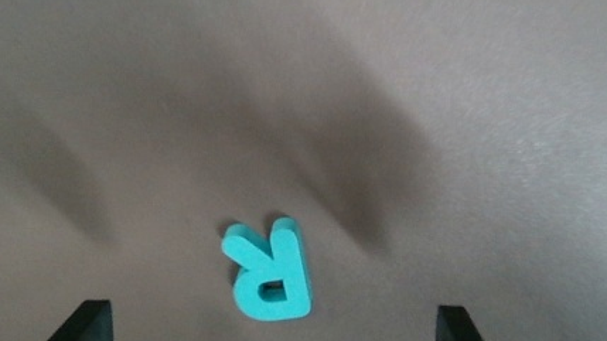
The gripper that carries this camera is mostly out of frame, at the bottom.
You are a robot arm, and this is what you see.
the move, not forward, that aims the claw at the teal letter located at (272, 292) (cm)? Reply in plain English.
The lateral and vertical move bringing the gripper in line with the teal letter located at (272, 292) is 0.3 centimetres to the left and 0.2 centimetres up.
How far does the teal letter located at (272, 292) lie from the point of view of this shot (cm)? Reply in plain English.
Along the camera's viewing axis, the teal letter located at (272, 292) is 18.9 centimetres out.
